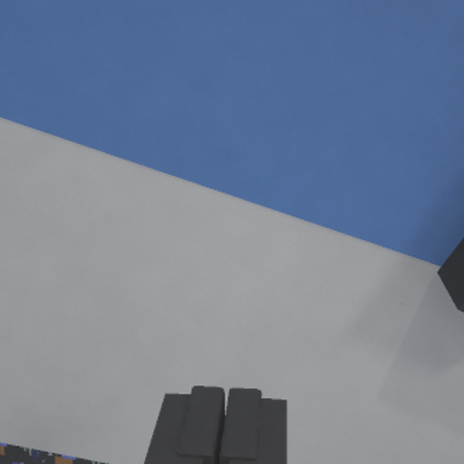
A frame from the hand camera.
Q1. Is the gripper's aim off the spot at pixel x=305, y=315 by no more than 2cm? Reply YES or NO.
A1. NO

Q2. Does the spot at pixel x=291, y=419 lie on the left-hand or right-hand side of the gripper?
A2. right

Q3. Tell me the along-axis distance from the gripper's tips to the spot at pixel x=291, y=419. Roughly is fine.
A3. about 6cm

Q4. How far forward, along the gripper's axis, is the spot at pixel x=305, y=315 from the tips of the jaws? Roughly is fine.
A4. about 7cm

